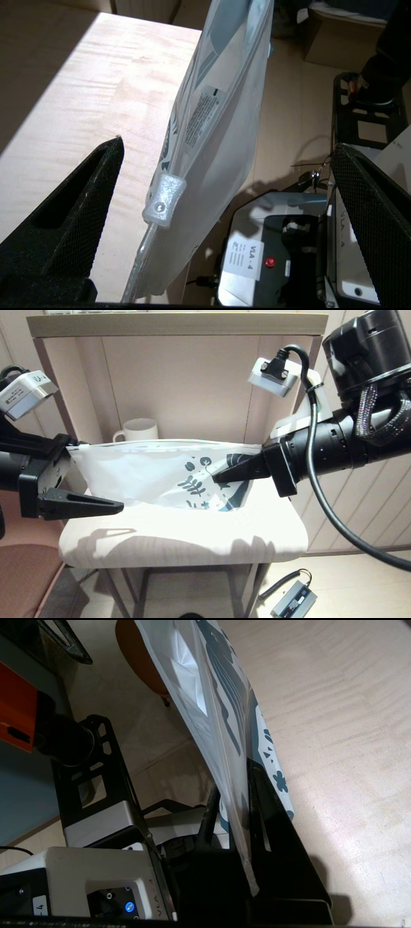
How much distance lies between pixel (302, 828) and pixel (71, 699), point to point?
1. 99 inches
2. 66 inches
2
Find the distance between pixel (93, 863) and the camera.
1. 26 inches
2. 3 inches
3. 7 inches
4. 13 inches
4
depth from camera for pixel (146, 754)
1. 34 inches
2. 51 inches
2
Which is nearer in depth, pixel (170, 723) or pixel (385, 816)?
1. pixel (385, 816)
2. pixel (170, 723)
1
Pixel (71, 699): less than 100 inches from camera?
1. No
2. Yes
2
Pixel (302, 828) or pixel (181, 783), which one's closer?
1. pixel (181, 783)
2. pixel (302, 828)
2
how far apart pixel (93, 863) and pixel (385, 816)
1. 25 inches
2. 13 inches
2
